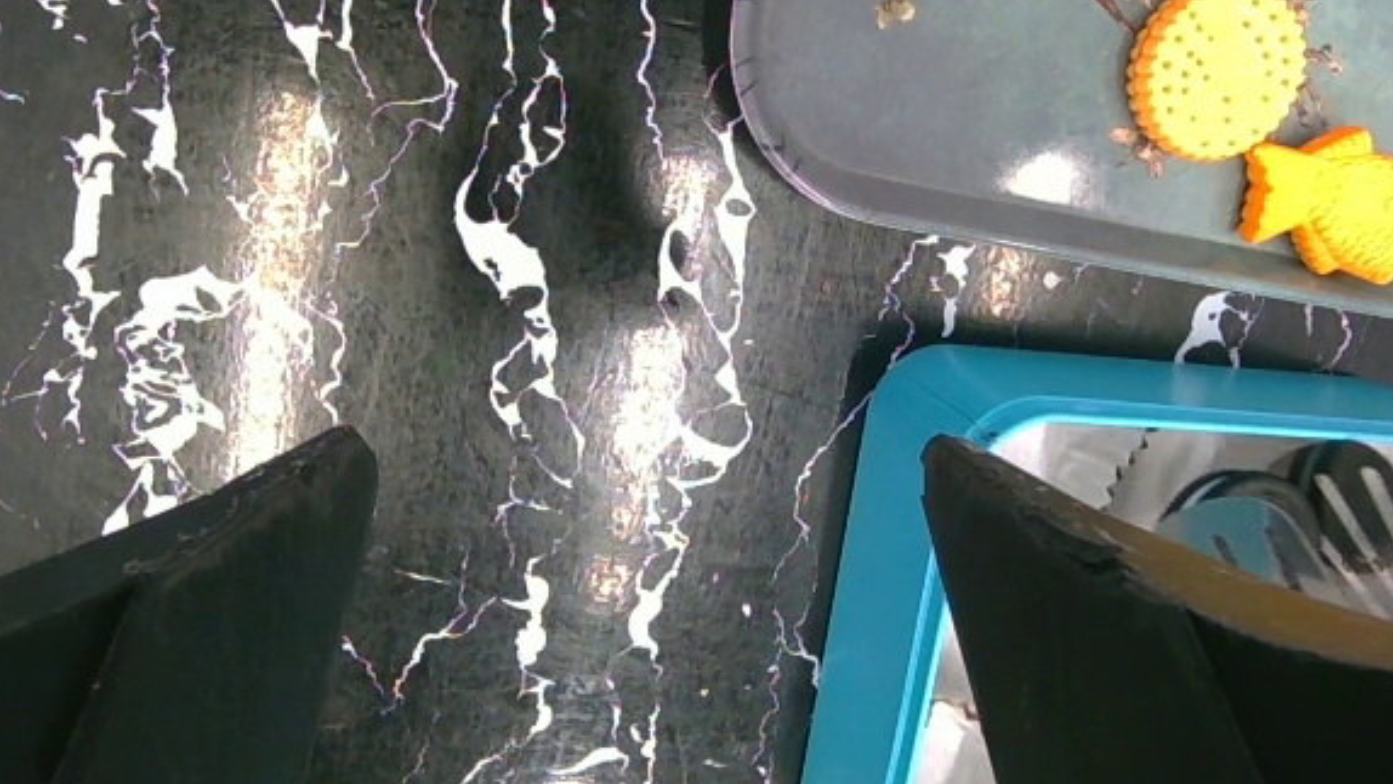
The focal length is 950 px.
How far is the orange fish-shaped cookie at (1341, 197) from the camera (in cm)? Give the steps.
True span ≈ 4.1 cm
Edges: (1334, 271), (1349, 126)
Span in the image = √((1349 − 1334)² + (271 − 126)²) = 146 px
Depth = focal length × true span / span in the image = 950 × 4.1 / 146 = 26.7 cm
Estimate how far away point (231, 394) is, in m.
0.24
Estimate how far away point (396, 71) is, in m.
0.23
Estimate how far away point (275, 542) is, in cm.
10.9
